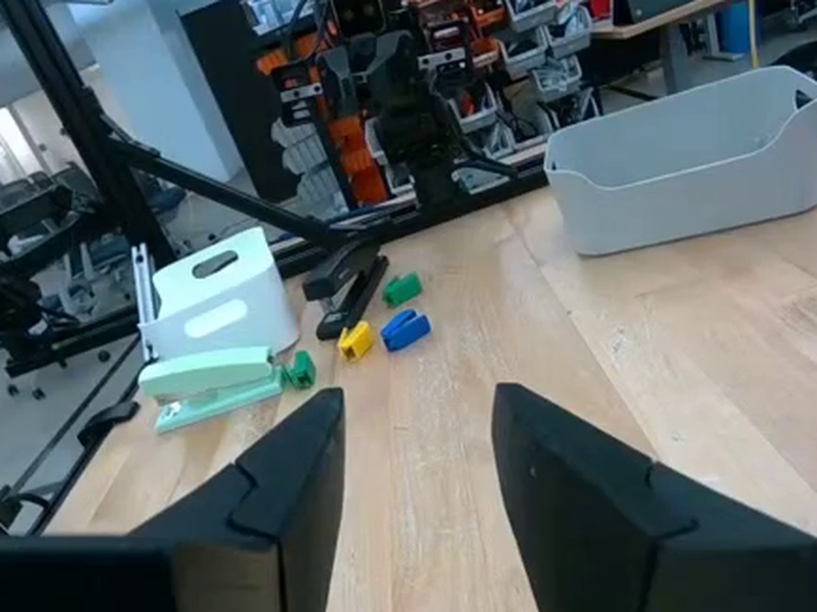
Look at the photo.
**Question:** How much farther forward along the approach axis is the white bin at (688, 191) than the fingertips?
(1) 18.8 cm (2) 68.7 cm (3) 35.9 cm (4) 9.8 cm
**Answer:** (3) 35.9 cm

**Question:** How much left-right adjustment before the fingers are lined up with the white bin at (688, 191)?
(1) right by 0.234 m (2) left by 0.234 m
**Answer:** (1) right by 0.234 m

